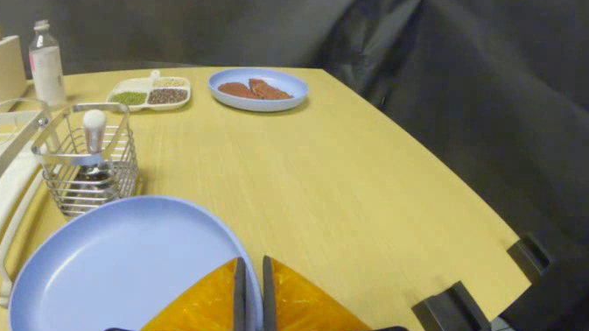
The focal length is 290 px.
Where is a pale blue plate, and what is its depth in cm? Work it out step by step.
Pixel: (277, 79)
Opposite edges: (207, 84), (306, 95)
Size in the image = sqrt((306 - 207)^2 + (95 - 84)^2) = 100 px
Physical size ≈ 20.0 cm
Depth = focal length * physical size / size in the image = 290 * 20.0 / 100 = 58.0 cm
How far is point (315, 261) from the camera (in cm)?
24.2
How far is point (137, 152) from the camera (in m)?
0.367
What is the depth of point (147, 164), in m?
0.348
